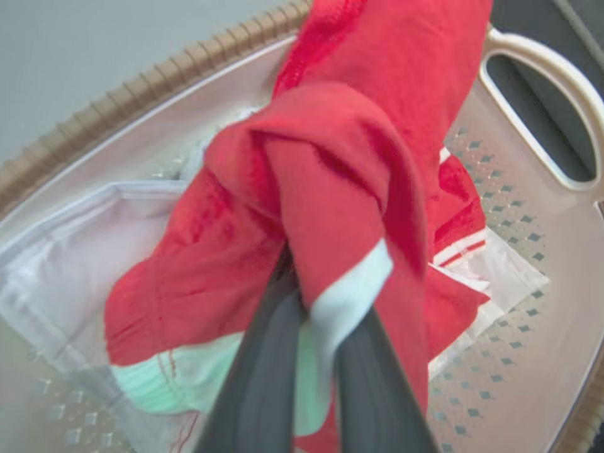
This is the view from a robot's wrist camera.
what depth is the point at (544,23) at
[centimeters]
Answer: 26.9 cm
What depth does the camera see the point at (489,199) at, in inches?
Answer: 8.8 in
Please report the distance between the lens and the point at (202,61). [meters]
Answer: 0.120 m
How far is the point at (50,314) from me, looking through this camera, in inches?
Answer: 5.1 in
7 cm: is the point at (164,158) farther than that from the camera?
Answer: yep
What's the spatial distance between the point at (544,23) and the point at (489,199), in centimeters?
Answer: 19.7 cm
